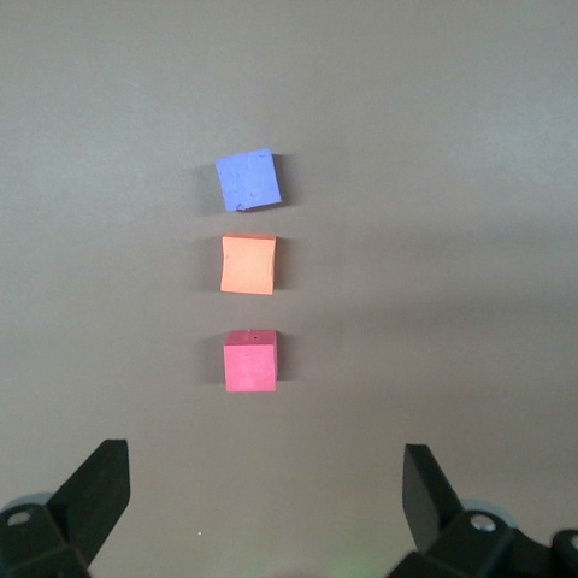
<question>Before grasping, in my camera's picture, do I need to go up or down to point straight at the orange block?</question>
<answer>up</answer>
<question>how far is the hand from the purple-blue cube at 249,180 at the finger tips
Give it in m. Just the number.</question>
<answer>0.40</answer>
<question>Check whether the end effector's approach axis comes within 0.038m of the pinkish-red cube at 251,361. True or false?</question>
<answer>False</answer>
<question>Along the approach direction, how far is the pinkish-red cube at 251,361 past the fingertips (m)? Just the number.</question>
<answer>0.39</answer>
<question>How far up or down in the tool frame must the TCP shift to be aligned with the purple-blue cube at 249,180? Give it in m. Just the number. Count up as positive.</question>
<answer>0.16</answer>
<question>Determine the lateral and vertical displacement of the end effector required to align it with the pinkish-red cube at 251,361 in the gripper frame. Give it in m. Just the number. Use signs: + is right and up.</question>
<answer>[-0.04, -0.05]</answer>
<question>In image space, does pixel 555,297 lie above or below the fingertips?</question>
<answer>Above</answer>
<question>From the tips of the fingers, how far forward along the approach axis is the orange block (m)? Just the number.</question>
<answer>0.39</answer>
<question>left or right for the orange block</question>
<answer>left</answer>
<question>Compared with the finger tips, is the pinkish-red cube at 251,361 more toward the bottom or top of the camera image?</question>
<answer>Top</answer>
